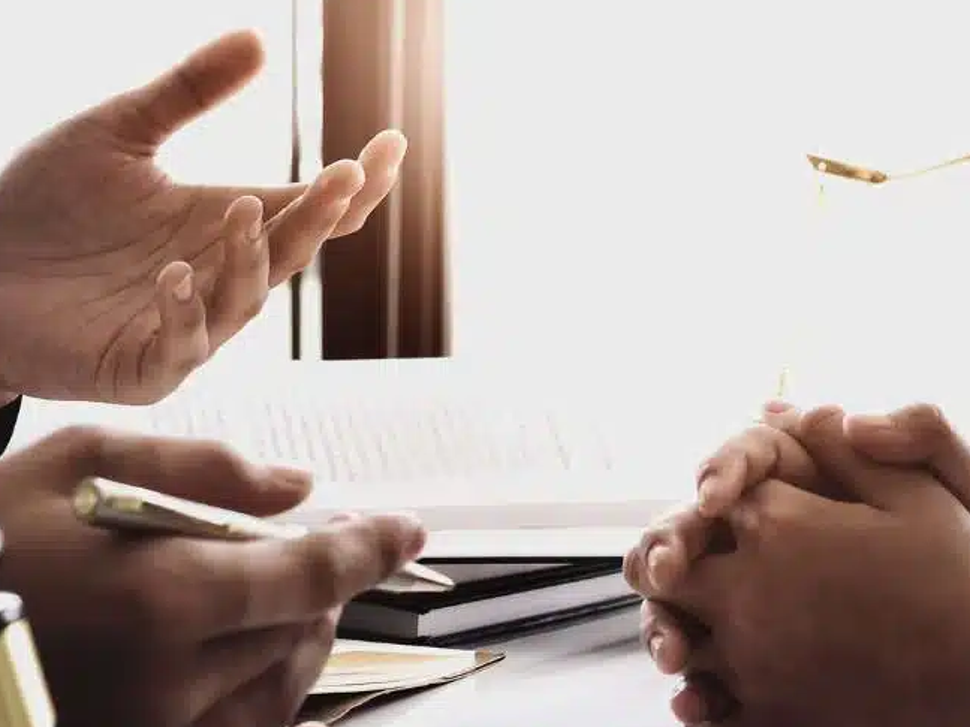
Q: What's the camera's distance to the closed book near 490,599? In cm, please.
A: Roughly 125.7 cm.
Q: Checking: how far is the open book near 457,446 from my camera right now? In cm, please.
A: Its depth is about 144.7 cm.
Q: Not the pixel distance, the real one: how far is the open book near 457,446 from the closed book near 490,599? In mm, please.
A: roughly 203 mm
